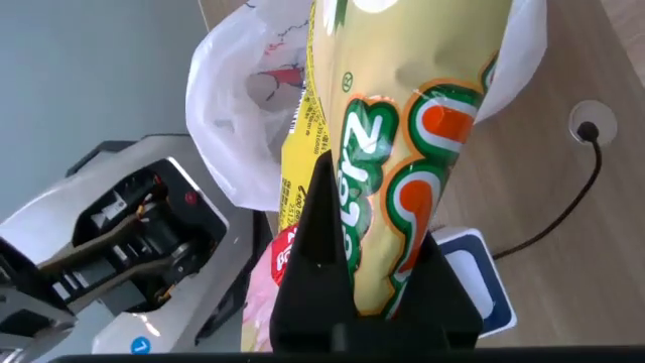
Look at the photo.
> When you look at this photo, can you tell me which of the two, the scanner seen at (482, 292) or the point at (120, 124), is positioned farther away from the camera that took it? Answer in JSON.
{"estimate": "point at (120, 124)"}
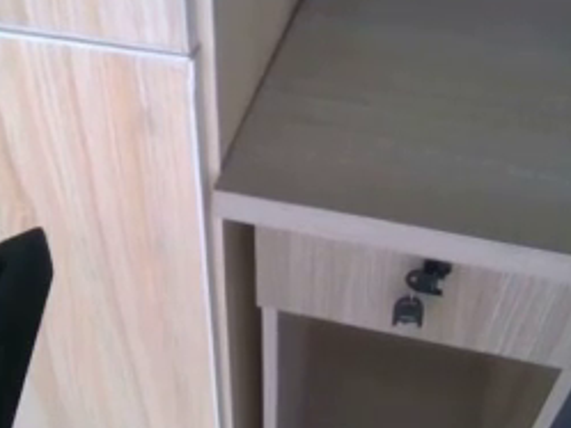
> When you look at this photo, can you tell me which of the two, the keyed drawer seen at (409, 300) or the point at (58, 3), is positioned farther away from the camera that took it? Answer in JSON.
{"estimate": "keyed drawer seen at (409, 300)"}
